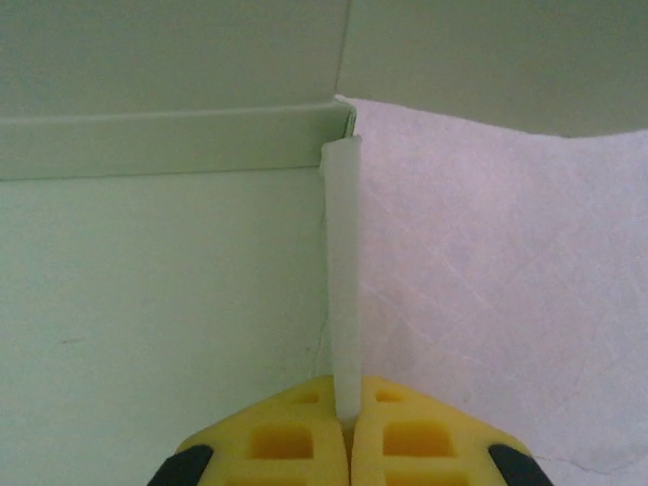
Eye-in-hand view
the paper box seen at <165, 296> along-axis offset from the jaw tips ... 0.9 inches.
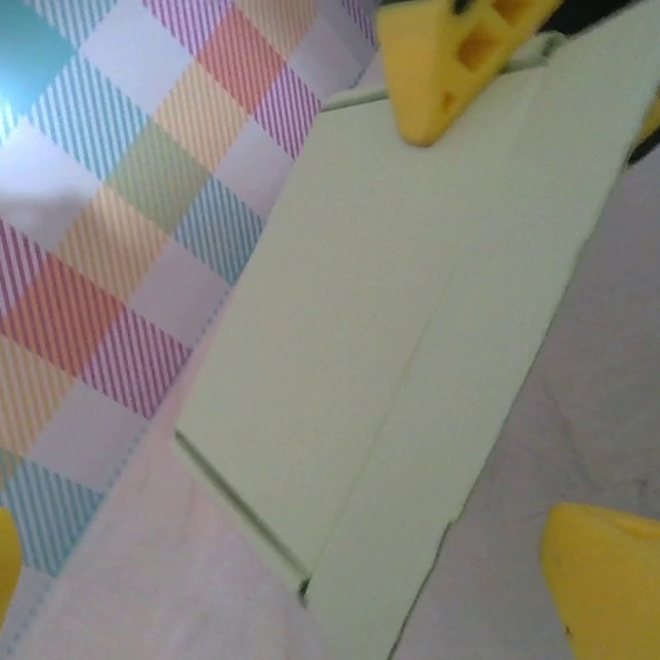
the paper box seen at <402, 285> along-axis offset from the jaw tips ... 2.6 inches.
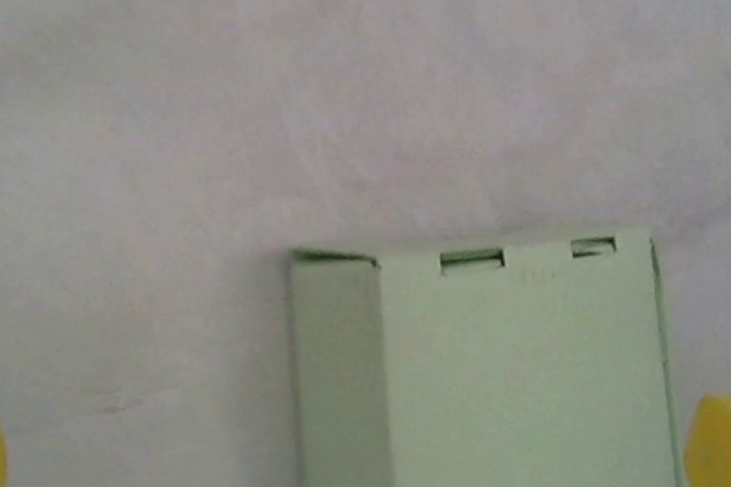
the box seen at <484, 409> along-axis offset from the jaw tips ... 1.9 inches.
